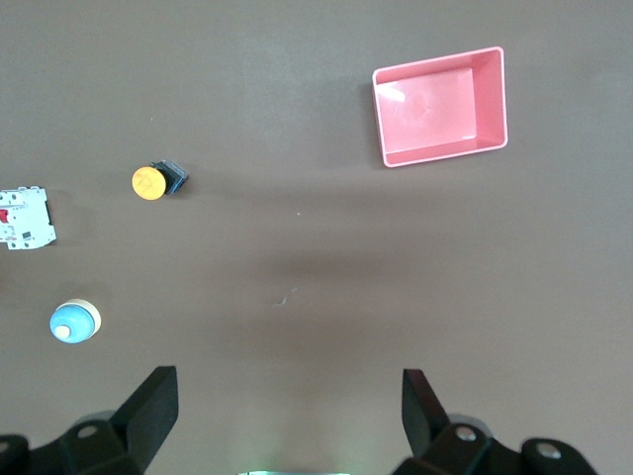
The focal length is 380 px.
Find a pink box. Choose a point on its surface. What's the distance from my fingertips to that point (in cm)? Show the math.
Where the fingertips would meet: pixel (293, 378), depth ≈ 16.4 cm
Pink box: pixel (445, 154), depth ≈ 45.4 cm
Ahead = object depth - fingertip depth = 45.4 - 16.4 = 29.0 cm
Right of the fingertips ≈ 16.1 cm
Down from the fingertips ≈ -16.0 cm
Distance = √(ahead² + right² + down²) = √(29.0² + 16.1² + (-16.0)²) = 36.8 cm
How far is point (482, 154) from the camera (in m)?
0.513
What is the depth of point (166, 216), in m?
0.538
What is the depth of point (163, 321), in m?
0.583
